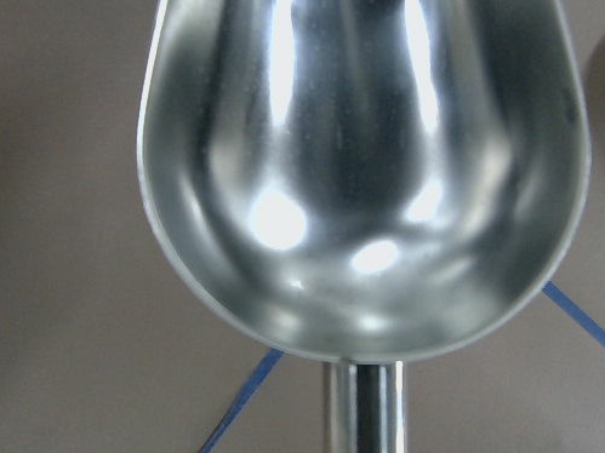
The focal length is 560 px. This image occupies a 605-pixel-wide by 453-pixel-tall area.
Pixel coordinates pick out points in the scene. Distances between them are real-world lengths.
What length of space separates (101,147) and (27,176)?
0.044 metres

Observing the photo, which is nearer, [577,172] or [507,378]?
[577,172]

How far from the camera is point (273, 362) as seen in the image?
37.8 centimetres

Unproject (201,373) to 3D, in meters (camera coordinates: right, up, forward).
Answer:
(-0.065, -0.095, 0.365)

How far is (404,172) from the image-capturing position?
10.8 centimetres

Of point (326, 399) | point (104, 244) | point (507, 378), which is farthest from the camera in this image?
point (507, 378)

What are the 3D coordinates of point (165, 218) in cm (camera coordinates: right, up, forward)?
(-2.6, 0.2, 10.9)

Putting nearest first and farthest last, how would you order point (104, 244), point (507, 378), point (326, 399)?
point (326, 399) → point (104, 244) → point (507, 378)

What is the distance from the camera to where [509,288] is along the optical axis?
10.3 centimetres

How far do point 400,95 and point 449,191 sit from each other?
21 millimetres

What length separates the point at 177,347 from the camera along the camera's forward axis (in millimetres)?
358

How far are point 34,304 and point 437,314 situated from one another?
29.4 centimetres

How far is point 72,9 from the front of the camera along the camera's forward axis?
0.317 metres

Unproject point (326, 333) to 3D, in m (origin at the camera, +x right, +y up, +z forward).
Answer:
(0.004, -0.019, 0.100)

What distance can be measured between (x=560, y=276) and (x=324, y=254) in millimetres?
384

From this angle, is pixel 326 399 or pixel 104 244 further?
pixel 104 244

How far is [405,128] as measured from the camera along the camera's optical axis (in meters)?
0.108

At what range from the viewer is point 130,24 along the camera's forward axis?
0.327m

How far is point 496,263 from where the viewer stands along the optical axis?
0.105 meters

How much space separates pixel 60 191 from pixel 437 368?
284 mm

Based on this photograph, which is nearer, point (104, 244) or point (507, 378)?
point (104, 244)

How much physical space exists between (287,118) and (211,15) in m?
0.028

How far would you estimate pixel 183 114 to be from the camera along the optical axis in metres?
0.112
